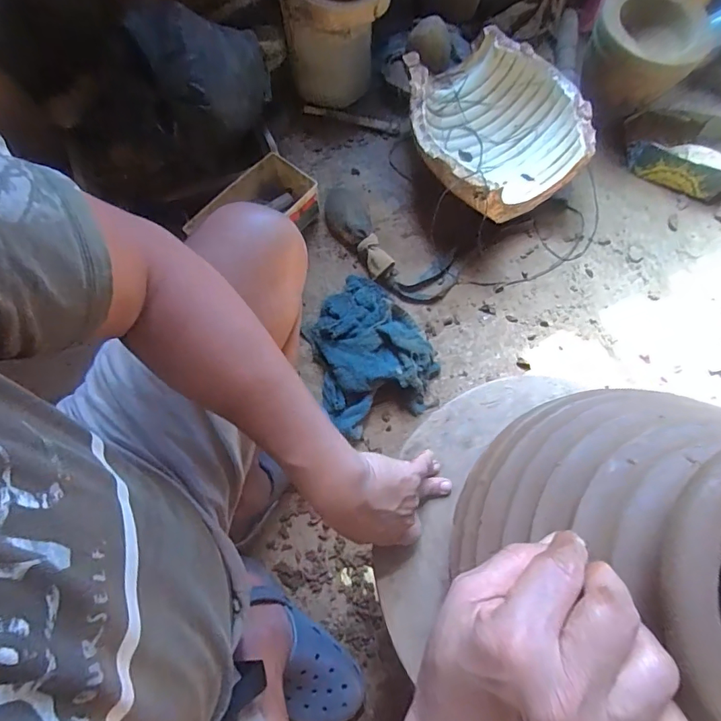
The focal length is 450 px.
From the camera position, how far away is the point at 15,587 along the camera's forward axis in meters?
0.187

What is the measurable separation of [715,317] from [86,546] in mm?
1063

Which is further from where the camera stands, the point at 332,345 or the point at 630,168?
the point at 630,168

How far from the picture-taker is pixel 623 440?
0.288m

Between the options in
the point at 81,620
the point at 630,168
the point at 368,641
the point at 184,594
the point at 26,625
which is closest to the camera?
the point at 26,625

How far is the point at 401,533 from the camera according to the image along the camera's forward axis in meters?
0.438

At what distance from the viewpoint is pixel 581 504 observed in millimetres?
270

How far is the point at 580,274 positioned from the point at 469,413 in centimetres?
53.2

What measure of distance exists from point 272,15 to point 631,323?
36.79 inches

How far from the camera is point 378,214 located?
941 millimetres

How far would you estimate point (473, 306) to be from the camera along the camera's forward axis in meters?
0.876

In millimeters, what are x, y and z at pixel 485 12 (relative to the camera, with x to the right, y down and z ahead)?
(292, -810, 1051)

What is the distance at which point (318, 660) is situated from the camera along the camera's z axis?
2.077 feet

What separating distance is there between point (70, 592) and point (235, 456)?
28.2 centimetres

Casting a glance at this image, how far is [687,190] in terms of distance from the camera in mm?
943

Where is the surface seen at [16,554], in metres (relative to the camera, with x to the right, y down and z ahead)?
(-0.144, 0.081, 0.188)

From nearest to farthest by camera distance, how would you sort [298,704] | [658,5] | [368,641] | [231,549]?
[231,549] < [298,704] < [368,641] < [658,5]

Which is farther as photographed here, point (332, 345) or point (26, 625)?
point (332, 345)

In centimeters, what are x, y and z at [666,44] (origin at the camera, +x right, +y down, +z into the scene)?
(58.1, -60.2, 85.9)

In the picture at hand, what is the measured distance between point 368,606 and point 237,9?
1122 mm

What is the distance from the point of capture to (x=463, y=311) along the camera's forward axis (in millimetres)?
874

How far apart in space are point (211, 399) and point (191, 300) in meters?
0.079

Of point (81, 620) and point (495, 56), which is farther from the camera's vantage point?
point (495, 56)
